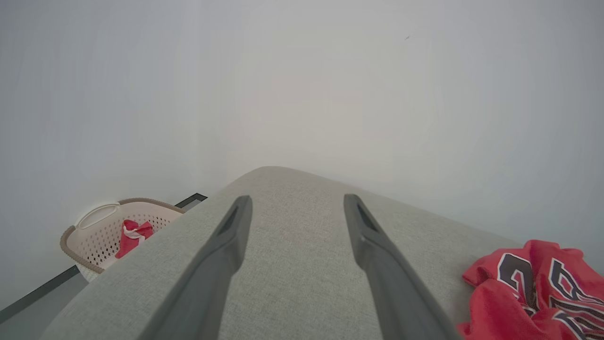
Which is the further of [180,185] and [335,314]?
[180,185]

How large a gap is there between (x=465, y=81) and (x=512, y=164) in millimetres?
243

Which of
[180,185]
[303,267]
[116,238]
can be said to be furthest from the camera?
[180,185]

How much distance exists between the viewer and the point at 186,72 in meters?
0.715

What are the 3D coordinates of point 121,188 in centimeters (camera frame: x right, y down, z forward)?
(-49.1, 6.8, 62.8)

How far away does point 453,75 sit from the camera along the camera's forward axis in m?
0.528

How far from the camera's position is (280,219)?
1.209 ft

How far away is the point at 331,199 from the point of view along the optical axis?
0.451m

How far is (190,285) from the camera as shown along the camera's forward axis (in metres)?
0.061

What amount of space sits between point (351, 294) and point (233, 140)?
25.16 inches

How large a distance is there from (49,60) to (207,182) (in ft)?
1.884

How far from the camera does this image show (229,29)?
0.653 metres

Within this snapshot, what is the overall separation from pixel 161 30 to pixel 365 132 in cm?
60.9

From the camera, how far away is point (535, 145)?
1.724 ft

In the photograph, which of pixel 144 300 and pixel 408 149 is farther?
pixel 408 149

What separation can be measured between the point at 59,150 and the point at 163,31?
382 mm

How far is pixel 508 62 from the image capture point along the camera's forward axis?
0.485m

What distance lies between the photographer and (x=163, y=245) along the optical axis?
0.946 feet

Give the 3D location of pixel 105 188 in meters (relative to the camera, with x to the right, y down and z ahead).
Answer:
(-0.500, 0.064, 0.583)

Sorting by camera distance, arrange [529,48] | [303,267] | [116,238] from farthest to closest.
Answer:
[116,238]
[529,48]
[303,267]

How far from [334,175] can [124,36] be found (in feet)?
2.108

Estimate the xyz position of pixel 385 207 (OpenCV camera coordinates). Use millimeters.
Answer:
(168, 86, 452)
